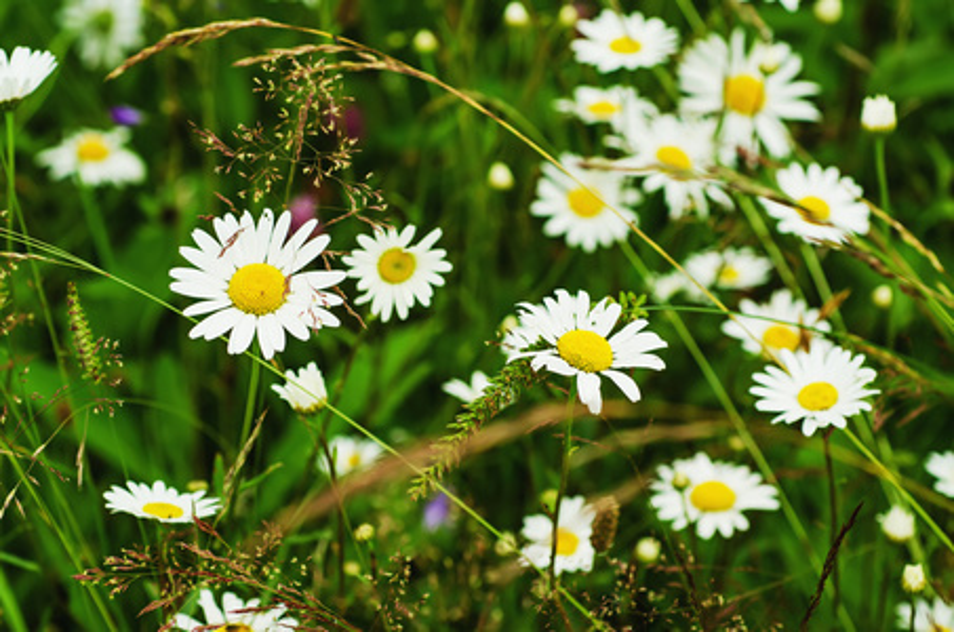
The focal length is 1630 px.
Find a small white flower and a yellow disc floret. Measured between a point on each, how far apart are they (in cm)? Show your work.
Small white flower: pixel (257, 283), depth ≈ 46.1 cm
Yellow disc floret: pixel (257, 289), depth ≈ 46.0 cm
Gap across the image ≈ 0.2 cm
Depth gap = 46.1 − 46.0 = 0.1 cm
Total distance = √(gap across the image² + depth gap²) = √(0.2² + 0.1²) = 0.2 cm
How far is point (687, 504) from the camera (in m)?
0.567
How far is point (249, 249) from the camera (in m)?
0.470
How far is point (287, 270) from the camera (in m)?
0.466
